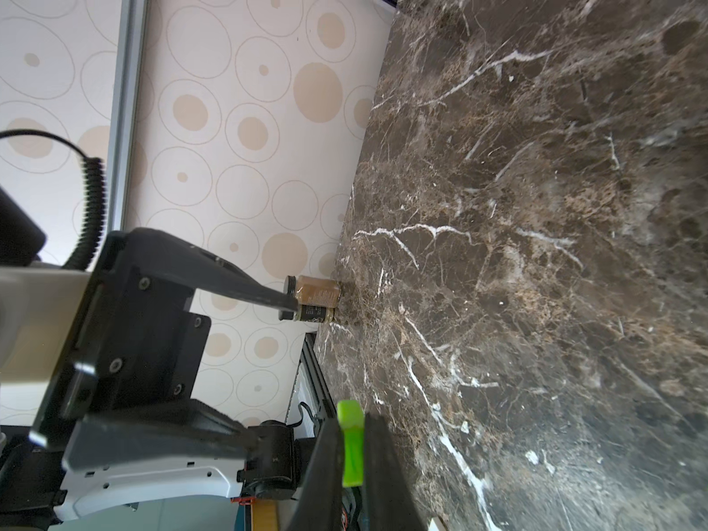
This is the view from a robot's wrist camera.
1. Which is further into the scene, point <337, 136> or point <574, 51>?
It would be point <337, 136>.
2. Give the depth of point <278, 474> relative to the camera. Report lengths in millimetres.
Roughly 411 mm.
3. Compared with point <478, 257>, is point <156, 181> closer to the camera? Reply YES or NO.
NO.
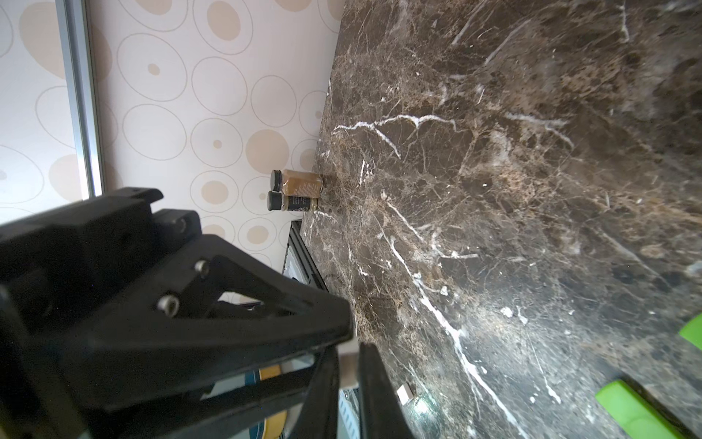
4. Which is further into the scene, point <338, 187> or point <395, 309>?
It would be point <338, 187>.
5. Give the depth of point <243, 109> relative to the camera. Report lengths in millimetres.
Roughly 554 mm.
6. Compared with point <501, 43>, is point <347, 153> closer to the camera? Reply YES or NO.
NO.
